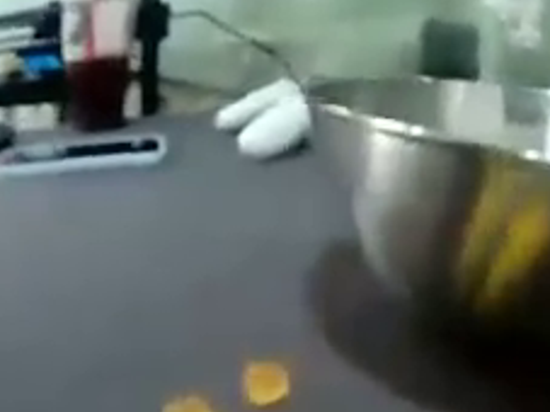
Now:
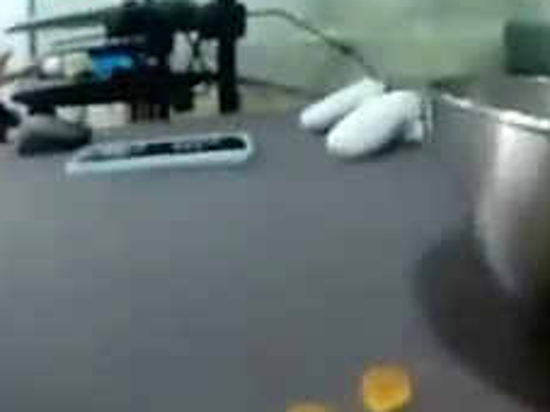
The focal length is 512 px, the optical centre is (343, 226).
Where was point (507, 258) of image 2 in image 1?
[388, 261]
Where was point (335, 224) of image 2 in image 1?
[239, 224]
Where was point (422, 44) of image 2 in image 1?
[346, 45]
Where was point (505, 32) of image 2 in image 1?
[422, 34]
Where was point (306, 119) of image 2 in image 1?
[221, 121]
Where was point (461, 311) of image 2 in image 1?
[351, 308]
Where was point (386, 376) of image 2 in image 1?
[268, 370]
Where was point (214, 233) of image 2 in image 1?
[123, 235]
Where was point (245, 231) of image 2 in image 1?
[152, 232]
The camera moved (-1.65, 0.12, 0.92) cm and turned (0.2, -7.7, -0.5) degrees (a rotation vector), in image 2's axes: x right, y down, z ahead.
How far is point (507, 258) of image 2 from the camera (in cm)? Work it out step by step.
Same point in image 1: (388, 261)
Lens distortion: too large to triangulate
Depth by eye ≈ 15.0 cm
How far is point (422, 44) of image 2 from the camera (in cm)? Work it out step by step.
Same point in image 1: (346, 45)
Lens distortion: too large to triangulate
Depth by eye ≈ 85.8 cm
